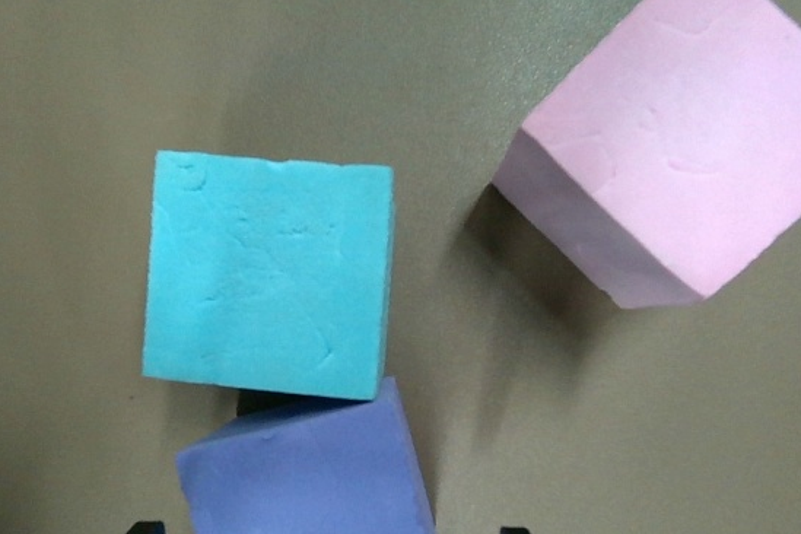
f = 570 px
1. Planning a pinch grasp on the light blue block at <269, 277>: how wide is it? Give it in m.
about 0.061 m
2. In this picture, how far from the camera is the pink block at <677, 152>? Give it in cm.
about 13.6 cm
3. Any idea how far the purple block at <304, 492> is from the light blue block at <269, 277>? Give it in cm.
about 5.6 cm
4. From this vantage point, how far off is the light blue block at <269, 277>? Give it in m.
about 0.144 m
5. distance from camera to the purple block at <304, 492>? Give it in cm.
about 14.6 cm
